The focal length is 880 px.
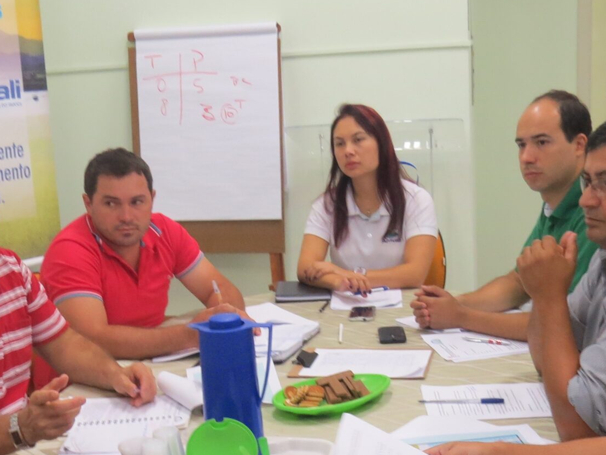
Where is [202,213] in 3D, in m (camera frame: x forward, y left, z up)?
(4.32, 0.49, 0.06)

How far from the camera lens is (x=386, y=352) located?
2.42m

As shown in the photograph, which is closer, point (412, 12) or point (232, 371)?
point (232, 371)

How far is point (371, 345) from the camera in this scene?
255 cm

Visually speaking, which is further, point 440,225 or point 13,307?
point 440,225

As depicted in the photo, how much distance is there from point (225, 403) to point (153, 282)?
173cm

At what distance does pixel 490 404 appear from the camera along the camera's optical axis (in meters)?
1.98

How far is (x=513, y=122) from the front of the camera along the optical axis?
5.47 metres

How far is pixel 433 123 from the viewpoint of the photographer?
4182mm

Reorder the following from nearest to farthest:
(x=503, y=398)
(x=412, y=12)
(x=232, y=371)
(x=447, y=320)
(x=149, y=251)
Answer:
(x=232, y=371) → (x=503, y=398) → (x=447, y=320) → (x=149, y=251) → (x=412, y=12)

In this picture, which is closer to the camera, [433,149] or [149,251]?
[149,251]

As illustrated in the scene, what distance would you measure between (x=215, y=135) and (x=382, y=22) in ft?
3.03

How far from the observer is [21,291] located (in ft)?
7.82

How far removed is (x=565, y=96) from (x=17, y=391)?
2.10 metres

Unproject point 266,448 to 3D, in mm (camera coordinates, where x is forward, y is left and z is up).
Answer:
(1488, 64, -384)

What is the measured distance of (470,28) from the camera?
4.85 m

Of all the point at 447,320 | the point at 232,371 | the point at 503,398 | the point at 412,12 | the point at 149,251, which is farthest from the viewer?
the point at 412,12

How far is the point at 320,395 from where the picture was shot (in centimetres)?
198

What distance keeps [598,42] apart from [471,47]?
4.98 feet

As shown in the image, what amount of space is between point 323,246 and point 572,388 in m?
1.91

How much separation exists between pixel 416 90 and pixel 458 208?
0.59m

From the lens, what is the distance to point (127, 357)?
256cm

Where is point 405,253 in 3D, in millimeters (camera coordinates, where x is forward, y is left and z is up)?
(3616, -417, -111)
